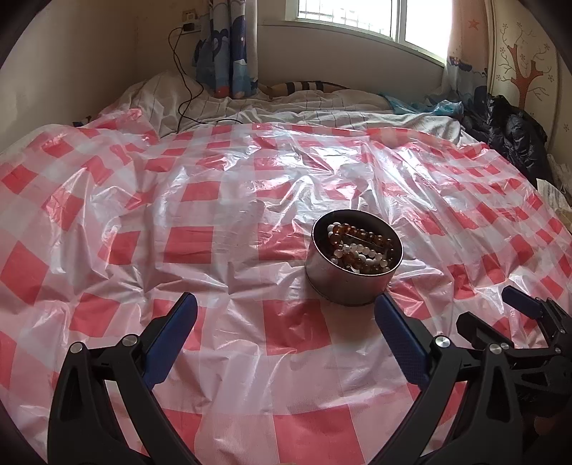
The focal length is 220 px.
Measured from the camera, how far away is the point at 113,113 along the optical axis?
15.54 inches

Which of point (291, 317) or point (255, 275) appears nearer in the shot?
point (291, 317)

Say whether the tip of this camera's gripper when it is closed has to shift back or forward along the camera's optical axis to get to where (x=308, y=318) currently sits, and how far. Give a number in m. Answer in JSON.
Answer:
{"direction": "forward", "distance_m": 0.059}

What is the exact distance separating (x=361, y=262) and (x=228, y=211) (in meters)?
0.18

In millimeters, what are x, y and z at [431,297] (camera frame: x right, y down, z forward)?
(154, 67, 186)

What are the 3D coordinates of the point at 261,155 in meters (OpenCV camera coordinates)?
(-0.048, -0.165, 0.449)

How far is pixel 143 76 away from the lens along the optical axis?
69.3cm

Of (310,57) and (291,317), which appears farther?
(310,57)

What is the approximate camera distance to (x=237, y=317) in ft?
0.63

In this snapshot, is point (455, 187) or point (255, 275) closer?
point (255, 275)

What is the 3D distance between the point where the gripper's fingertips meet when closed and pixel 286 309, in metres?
0.07

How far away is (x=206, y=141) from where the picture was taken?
502 mm

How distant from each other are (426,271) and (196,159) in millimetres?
436

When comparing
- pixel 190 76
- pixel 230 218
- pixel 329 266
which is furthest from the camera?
pixel 190 76

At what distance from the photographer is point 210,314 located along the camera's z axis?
0.622 ft

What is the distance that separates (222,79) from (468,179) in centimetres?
89.7

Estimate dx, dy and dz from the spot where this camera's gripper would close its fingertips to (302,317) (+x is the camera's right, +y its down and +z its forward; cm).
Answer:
(1.7, 4.2, 6.0)

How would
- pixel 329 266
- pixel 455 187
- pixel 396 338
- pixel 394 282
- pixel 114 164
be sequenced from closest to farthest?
pixel 396 338
pixel 329 266
pixel 394 282
pixel 114 164
pixel 455 187

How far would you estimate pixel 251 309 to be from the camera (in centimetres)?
19.8

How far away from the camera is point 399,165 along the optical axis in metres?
0.43

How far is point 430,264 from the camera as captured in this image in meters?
0.22

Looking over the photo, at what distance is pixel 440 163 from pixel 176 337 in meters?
0.70

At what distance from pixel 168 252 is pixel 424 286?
0.948 feet

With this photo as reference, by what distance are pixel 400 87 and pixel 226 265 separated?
4.318 feet

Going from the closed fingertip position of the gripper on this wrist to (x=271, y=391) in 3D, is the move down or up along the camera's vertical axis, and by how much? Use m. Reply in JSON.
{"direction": "down", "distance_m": 0.079}

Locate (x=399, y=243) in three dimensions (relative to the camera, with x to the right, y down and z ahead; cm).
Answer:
(12.1, 1.1, 21.0)

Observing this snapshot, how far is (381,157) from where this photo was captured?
0.47 m
